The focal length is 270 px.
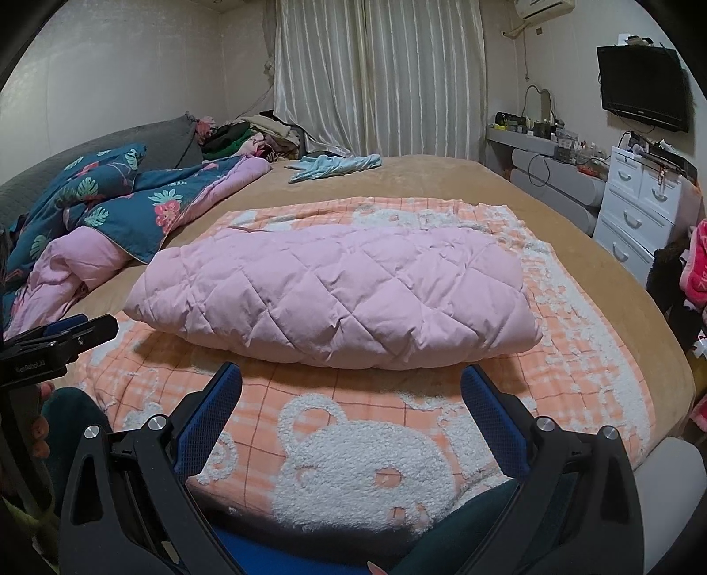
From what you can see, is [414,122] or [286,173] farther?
[414,122]

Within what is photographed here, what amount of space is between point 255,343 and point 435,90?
2970 millimetres

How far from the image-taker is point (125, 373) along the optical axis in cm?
30.7

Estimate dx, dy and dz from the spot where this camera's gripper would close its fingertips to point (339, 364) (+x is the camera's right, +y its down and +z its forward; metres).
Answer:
(-0.014, 0.046, 0.163)

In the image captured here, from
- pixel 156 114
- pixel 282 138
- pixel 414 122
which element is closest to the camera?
pixel 156 114

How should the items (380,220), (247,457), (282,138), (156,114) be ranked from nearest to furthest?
(247,457), (380,220), (156,114), (282,138)

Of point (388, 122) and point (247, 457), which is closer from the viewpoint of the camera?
point (247, 457)

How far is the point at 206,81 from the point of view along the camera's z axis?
6.338 feet

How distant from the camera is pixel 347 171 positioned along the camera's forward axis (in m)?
1.265

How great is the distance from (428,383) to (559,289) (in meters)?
0.344

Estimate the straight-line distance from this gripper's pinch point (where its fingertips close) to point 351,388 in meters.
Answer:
0.185

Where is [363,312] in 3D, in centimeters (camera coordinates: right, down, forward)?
(1.2, 2.3, 28.2)

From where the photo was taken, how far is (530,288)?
0.412 m

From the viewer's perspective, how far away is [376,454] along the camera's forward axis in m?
0.234

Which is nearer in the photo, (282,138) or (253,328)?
(253,328)

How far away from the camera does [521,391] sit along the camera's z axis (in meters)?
0.262

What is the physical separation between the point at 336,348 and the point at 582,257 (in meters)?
0.640

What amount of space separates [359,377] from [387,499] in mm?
147

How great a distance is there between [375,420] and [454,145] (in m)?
2.990

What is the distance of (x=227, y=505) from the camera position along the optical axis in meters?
0.198

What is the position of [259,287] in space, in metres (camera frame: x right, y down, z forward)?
(-0.108, -0.003, 0.306)

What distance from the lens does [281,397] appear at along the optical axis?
0.293m

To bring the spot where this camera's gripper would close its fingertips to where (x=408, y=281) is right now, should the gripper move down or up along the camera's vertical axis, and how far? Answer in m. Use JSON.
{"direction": "up", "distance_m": 0.047}

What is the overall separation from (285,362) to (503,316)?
0.249 metres

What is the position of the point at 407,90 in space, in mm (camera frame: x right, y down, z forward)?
(569, -2044, 2178)

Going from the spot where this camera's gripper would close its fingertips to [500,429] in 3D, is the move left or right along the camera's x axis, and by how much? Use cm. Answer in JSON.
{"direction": "right", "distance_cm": 4.9}

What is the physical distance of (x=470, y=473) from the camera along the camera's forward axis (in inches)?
7.87
